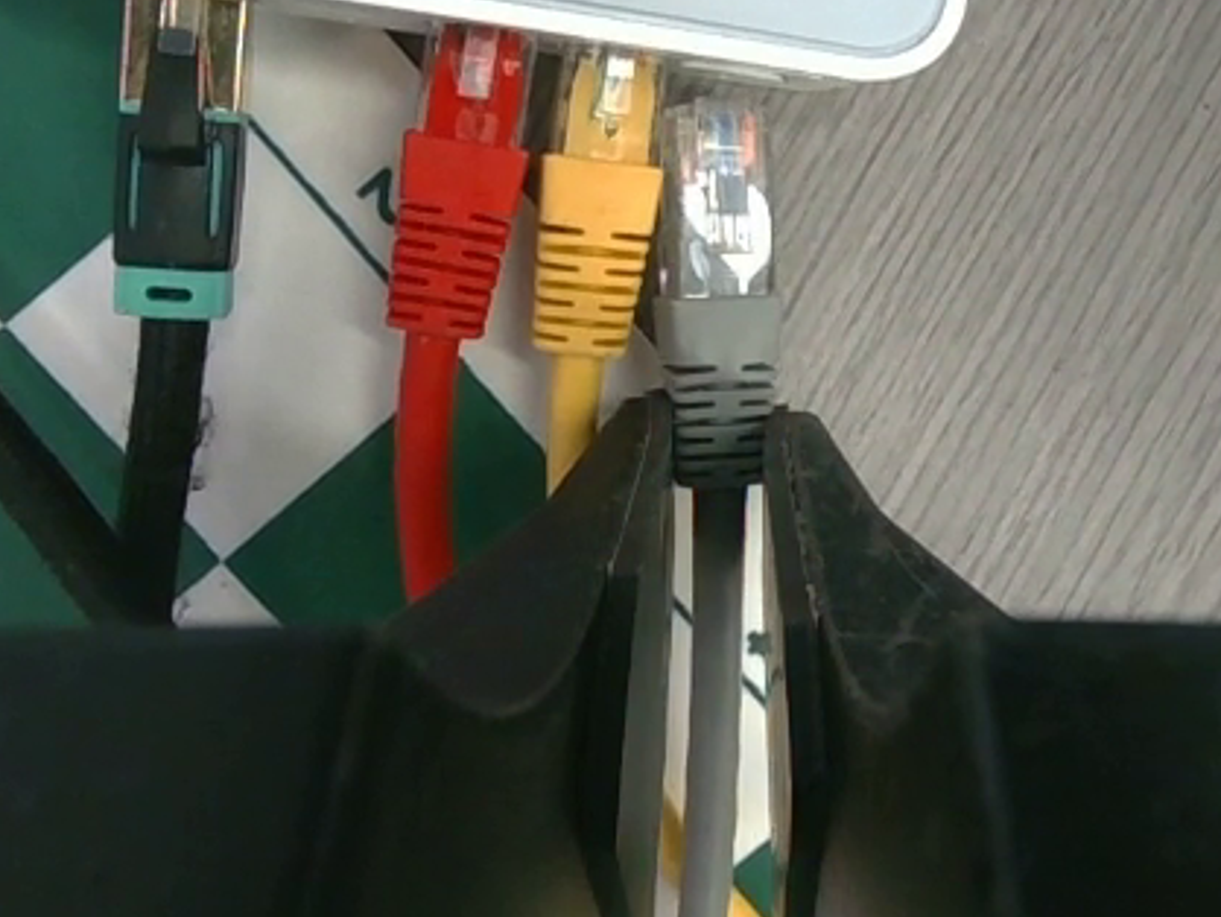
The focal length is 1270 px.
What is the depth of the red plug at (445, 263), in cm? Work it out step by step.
Actual span ≈ 5.7 cm
Opposite edges: (397, 523), (489, 26)
Span in the image = √((489 − 397)² + (523 − 26)²) = 505 px
Distance = focal length × actual span / span in the image = 1270 × 5.7 / 505 = 14.3 cm
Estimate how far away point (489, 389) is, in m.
0.153
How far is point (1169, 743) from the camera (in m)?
0.032
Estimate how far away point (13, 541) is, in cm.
14.6
